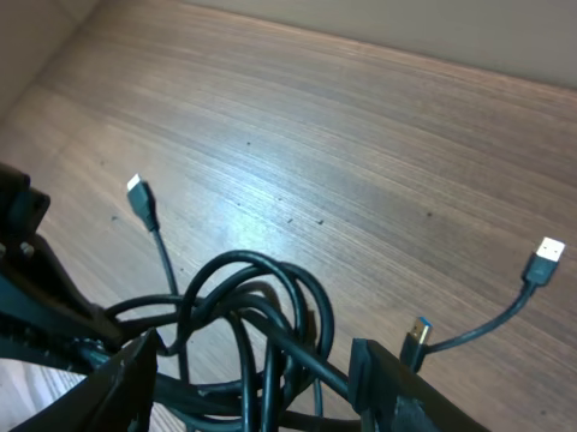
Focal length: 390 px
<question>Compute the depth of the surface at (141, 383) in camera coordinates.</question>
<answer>~8.1 centimetres.</answer>
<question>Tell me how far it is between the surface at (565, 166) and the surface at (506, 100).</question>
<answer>~9.4 centimetres.</answer>
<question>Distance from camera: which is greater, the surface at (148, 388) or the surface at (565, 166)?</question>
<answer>The surface at (565, 166).</answer>
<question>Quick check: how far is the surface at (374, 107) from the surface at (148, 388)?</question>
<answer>~45.2 centimetres.</answer>
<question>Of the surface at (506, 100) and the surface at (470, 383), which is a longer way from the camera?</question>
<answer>The surface at (506, 100).</answer>
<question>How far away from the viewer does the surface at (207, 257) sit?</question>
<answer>~47.6 centimetres.</answer>
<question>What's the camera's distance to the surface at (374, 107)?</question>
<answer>~48.2 centimetres.</answer>
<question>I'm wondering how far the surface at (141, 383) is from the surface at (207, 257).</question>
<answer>~40.1 centimetres.</answer>
